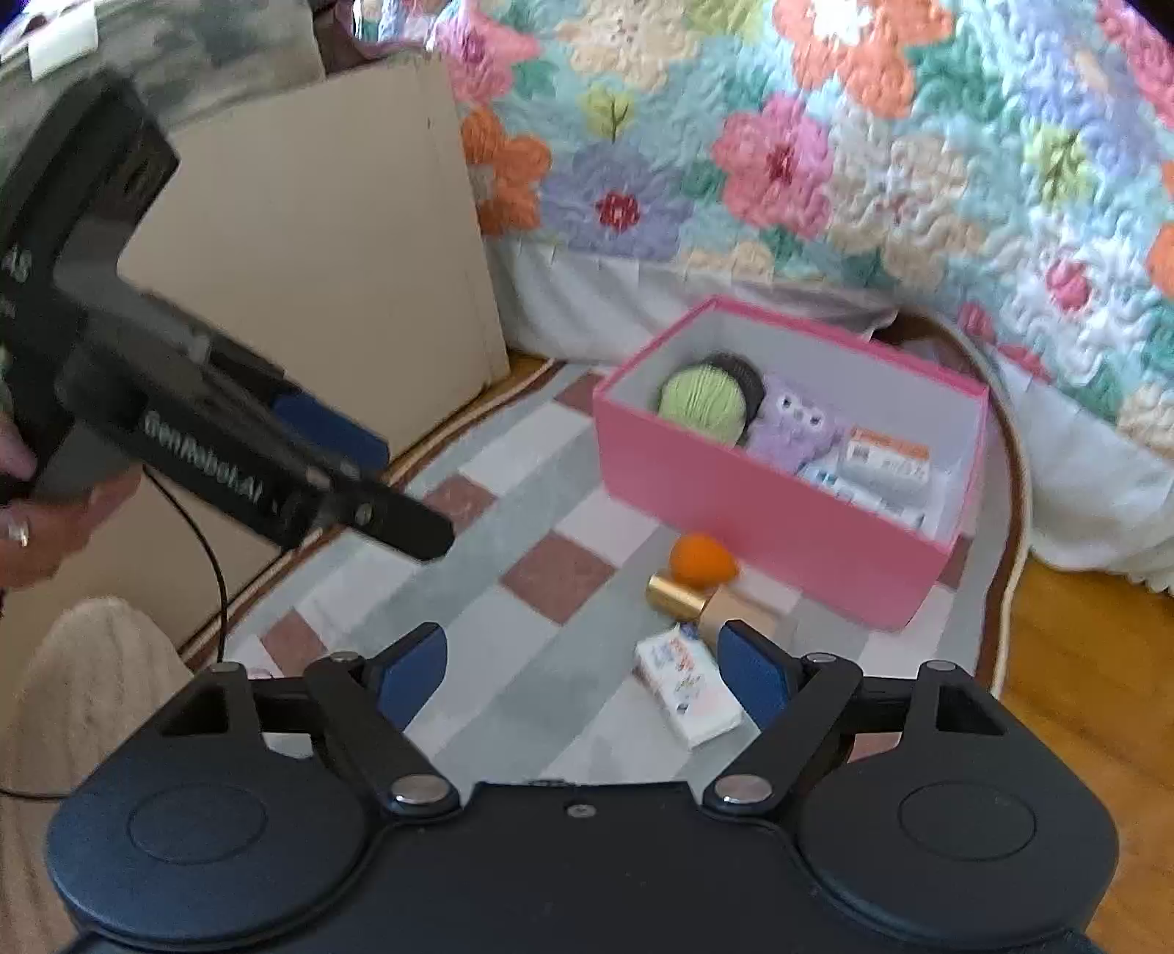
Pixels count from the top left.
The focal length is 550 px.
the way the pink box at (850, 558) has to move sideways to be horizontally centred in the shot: left.
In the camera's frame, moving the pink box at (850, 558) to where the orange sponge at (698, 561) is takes 9.5 cm left, 0.5 cm down and 5.3 cm forward.
